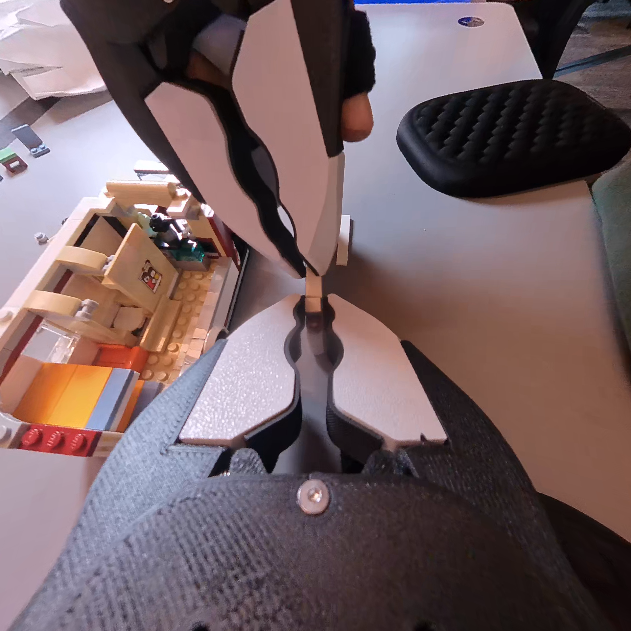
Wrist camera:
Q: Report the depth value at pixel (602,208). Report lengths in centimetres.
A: 18.9 cm
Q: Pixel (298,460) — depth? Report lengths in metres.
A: 0.137 m
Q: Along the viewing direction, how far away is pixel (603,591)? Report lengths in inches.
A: 3.8 in
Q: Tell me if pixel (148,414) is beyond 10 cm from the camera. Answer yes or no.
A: No
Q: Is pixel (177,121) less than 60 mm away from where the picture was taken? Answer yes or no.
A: No
